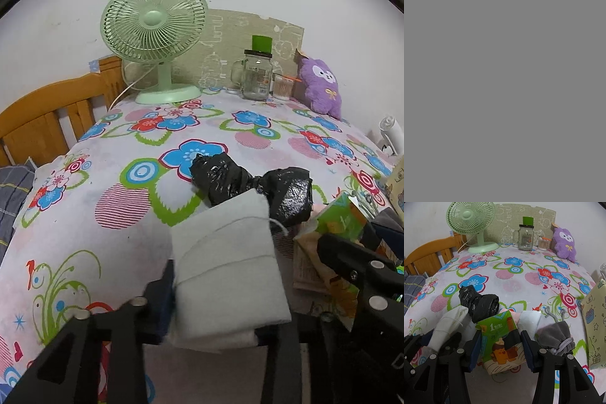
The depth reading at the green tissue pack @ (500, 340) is 10.9 cm.
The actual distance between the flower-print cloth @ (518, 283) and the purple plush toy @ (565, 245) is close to 40.0 cm.
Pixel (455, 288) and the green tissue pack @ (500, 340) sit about 20.7 cm from each other.
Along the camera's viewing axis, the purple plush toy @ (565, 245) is 36.0 cm out.
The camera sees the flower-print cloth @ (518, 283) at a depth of 24.7 cm.
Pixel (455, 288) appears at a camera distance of 24.0 cm.
